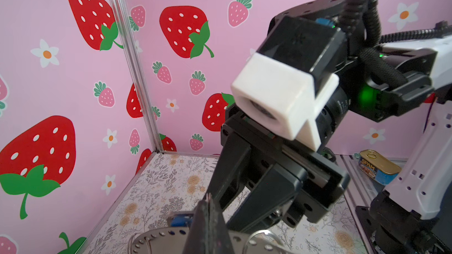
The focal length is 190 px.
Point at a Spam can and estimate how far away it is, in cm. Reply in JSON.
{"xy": [377, 166], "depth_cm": 56.6}
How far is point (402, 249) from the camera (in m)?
0.375
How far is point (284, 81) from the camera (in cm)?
7.4
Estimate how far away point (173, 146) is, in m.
0.903
